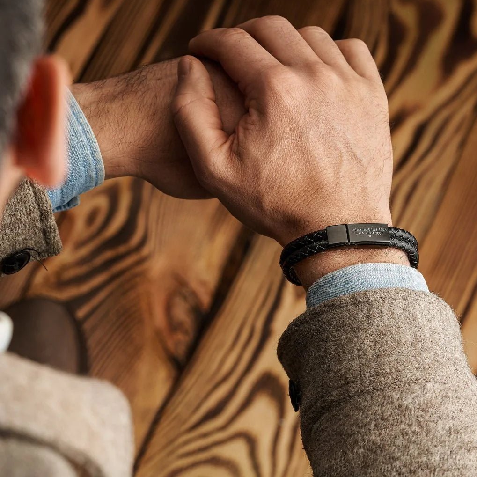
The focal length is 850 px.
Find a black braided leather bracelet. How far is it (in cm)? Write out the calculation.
Pixel: (346, 240)
Edges: (281, 252), (412, 235)
Apparent size = √((412 − 281)² + (252 − 235)²) = 132 px
True size ≈ 7.3 cm
Distance from the camera = focal length × true size / apparent size = 850 × 7.3 / 132 = 47.0 cm
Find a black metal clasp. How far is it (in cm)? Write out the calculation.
Pixel: (358, 234)
Edges: (326, 234), (389, 234)
Apparent size = 389 − 326 = 63 px
True size ≈ 3.5 cm
Distance from the camera = focal length × true size / apparent size = 850 × 3.5 / 63 = 47.2 cm
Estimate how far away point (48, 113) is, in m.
0.297
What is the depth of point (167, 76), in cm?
56.1
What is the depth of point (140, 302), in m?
0.619
